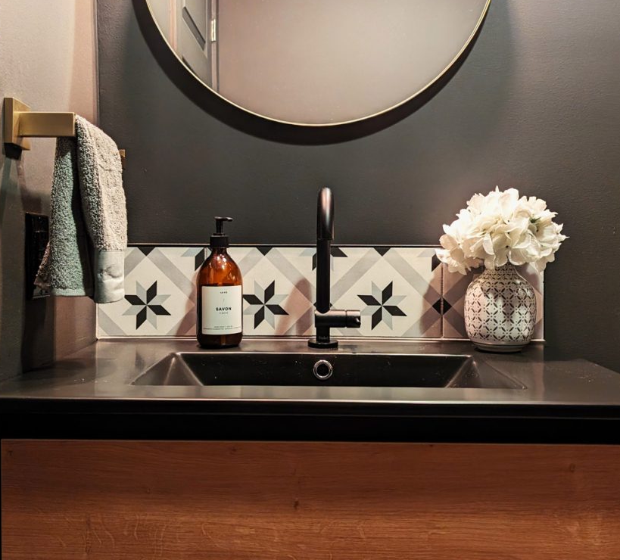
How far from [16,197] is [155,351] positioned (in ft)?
1.23

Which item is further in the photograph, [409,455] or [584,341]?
[584,341]

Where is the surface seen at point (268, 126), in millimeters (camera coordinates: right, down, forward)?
(-90, -332, 1193)

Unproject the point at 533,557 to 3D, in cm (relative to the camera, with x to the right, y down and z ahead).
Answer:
(27, 34, 67)

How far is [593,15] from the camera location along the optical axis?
116 cm

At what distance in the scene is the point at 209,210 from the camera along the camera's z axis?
1.20 meters

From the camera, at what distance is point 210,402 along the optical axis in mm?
687

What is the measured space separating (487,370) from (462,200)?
0.40m

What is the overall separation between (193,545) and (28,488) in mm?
217

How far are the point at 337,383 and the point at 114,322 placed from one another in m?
0.50

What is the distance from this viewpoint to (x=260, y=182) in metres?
1.20

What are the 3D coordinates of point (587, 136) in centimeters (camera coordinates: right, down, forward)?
(59, -31, 117)

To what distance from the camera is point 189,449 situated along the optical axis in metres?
0.70

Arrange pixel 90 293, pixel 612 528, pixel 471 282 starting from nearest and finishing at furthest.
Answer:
1. pixel 612 528
2. pixel 90 293
3. pixel 471 282

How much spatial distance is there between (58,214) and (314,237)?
533 millimetres

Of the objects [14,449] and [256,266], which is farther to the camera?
[256,266]

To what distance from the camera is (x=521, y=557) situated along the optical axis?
0.68 metres

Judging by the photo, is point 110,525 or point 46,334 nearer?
point 110,525

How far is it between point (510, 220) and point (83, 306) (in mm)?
846

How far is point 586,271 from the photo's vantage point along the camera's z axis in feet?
3.87

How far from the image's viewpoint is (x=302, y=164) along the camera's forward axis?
1194mm

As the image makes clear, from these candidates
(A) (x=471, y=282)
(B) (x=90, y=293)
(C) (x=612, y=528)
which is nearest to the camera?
(C) (x=612, y=528)

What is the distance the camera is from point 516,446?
684mm
